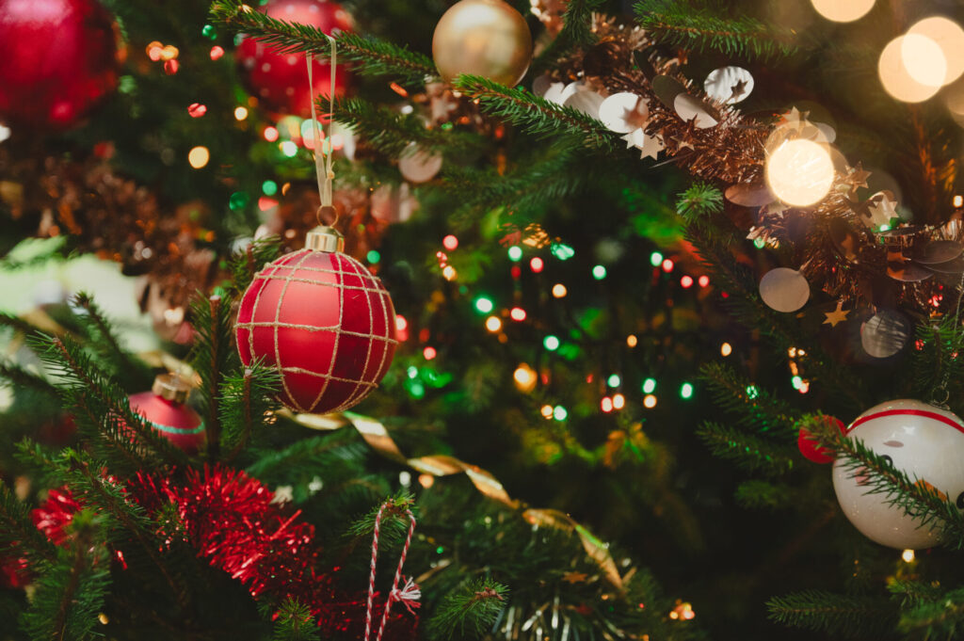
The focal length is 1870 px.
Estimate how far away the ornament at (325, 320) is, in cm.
94.0
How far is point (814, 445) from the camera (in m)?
0.98
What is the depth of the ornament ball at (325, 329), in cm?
94.0
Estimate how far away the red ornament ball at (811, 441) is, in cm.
99.0
